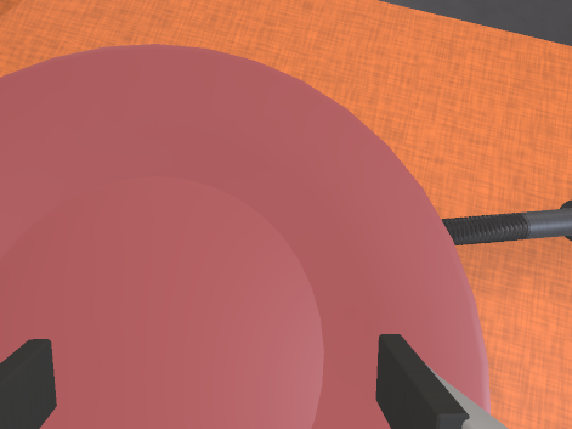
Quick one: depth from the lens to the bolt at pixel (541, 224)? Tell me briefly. Roughly 155 mm from the viewpoint.
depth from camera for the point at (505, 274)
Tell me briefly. 165 mm.
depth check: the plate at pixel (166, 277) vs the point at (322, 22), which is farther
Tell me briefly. The point at (322, 22) is deeper.
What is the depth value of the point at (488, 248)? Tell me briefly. Estimated at 167 mm.
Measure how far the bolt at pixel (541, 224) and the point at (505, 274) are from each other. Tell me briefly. ~26 mm
